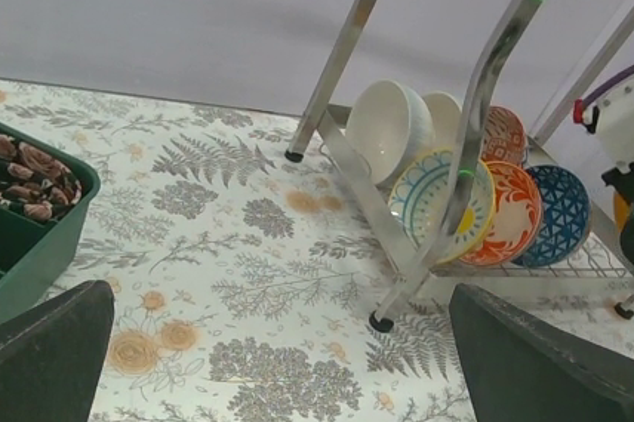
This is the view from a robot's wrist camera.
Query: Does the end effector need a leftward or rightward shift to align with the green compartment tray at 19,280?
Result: left
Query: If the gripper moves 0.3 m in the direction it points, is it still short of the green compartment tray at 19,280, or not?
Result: No
